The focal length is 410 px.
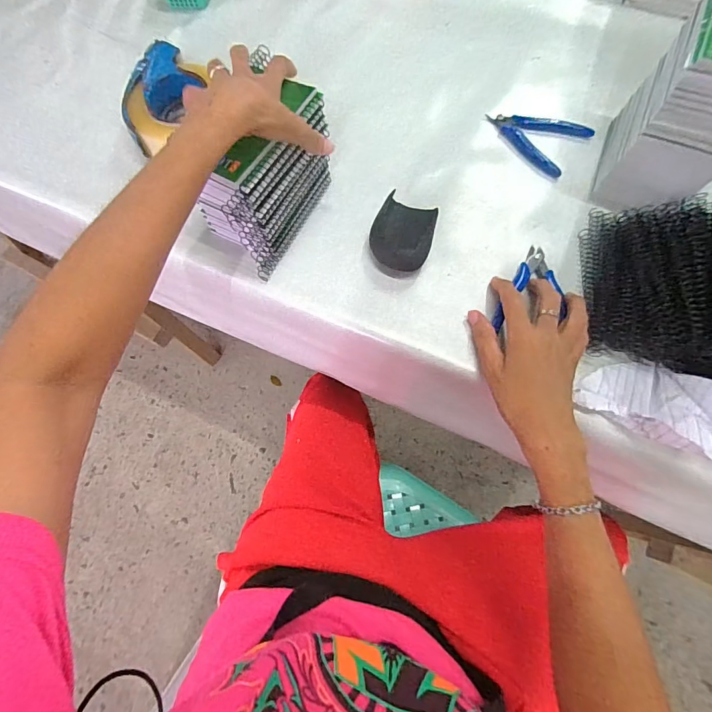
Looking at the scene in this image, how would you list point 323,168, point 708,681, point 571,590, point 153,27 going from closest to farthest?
point 571,590 → point 323,168 → point 153,27 → point 708,681

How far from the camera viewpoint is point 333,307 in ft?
1.42

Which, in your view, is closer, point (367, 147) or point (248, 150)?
point (248, 150)

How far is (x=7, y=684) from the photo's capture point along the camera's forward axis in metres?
0.15

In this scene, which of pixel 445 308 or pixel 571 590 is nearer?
pixel 571 590

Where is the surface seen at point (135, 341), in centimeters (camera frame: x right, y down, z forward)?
(-65.6, -4.6, 116.6)

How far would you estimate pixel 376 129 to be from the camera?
1.681 feet

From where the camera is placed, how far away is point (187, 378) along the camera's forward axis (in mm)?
1192

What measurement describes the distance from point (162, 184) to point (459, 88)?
0.45 metres

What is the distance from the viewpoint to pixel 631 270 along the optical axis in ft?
1.36

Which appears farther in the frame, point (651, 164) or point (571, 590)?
point (651, 164)

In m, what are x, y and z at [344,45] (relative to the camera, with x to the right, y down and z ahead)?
(-0.018, -0.438, 0.550)

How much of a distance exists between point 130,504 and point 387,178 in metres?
1.05

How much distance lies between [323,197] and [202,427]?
882 mm

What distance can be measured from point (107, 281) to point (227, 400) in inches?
39.52

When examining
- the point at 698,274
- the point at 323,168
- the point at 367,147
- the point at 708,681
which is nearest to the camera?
the point at 698,274

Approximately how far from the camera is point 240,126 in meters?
0.28

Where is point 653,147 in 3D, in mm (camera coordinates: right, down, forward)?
(282, -202, 408)

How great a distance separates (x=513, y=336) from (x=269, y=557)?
0.37m

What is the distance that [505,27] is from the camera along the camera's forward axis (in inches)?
22.68

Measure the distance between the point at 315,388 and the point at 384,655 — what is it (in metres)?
0.42

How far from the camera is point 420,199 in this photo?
0.48 metres

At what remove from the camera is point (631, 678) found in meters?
0.31
